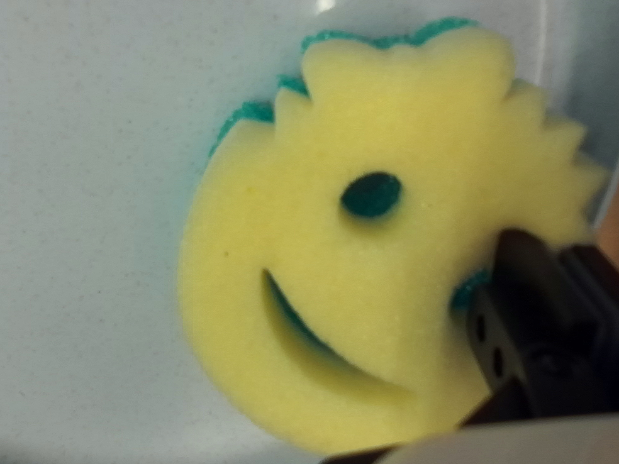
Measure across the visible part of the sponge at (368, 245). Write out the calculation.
Physical size ~ 10.4 cm
Edge pixels: (254, 422), (503, 38)
Apparent size = sqrt((503 - 254)**2 + (422 - 38)**2) = 458 px
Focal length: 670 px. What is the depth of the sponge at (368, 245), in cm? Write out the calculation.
Distance = focal length * physical size / apparent size = 670 * 10.4 / 458 = 15.2 cm
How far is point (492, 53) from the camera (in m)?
0.136
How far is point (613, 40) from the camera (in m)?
0.168
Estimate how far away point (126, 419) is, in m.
0.208
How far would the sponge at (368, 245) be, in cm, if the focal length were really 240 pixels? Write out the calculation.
Distance = focal length * physical size / apparent size = 240 * 10.4 / 458 = 5.4 cm
